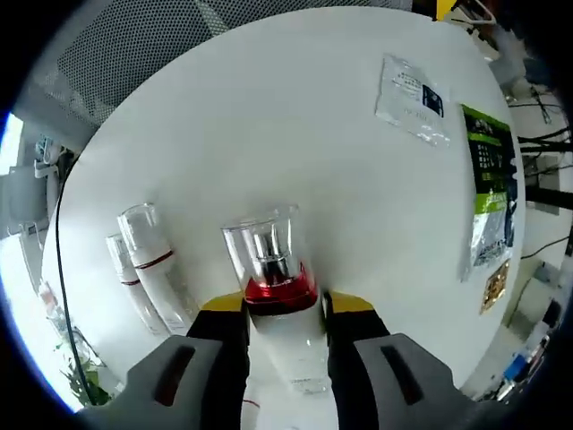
Prompt: Check whether the distance from the camera to the white pump bottle @ x=281, y=313 is below 10 cm. Yes or no?
Response: Yes

Prompt: how far away is the spot at x=205, y=286 from the camera in this shot
In centimeters, please.
Response: 12.6

Prompt: What's the depth to the spot at x=432, y=305? In centimeters, please.
Response: 11.8

Prompt: How much more depth does the spot at x=400, y=247 have than the spot at x=296, y=318? In centimeters, please.
Response: 2.7

Prompt: Could you check if the spot at x=157, y=240 is closer to the camera than 6.3 cm? Yes or no?
Response: No

Prompt: I'd like to know the distance between the white pump bottle @ x=281, y=313 and the spot at x=400, y=247. In centimeters, please.
Response: 8.9

